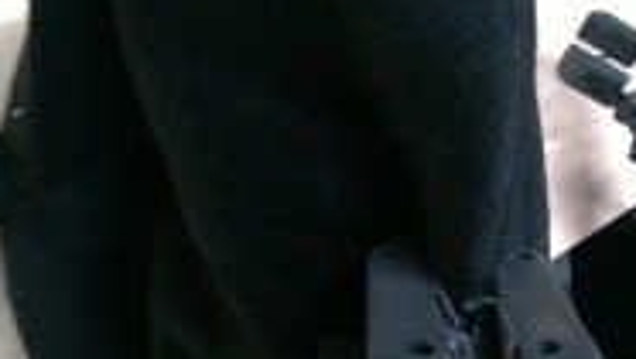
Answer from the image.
How far away from the viewer does the black cloth near column 295, row 73 sit, in cm?
About 12.7 centimetres
What's the range from the camera to point column 251, row 97, in cm?
About 13.1 centimetres
